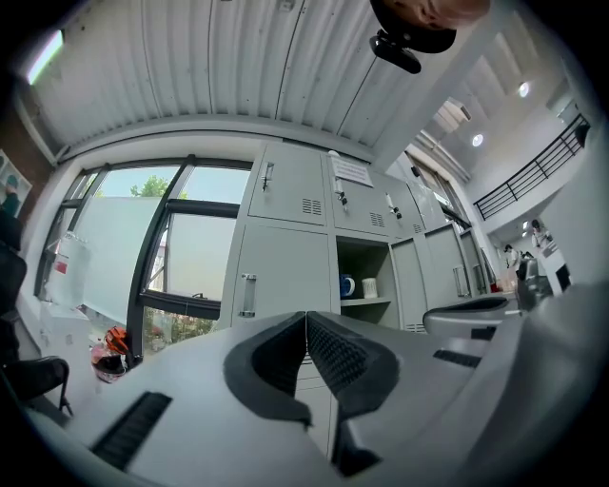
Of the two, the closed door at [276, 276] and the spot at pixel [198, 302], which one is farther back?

spot at pixel [198, 302]

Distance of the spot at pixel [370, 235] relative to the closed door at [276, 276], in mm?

372

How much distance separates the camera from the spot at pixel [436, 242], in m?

0.392

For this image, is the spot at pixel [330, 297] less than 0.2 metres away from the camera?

No.

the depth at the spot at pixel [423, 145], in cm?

296.5

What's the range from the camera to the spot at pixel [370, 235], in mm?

513

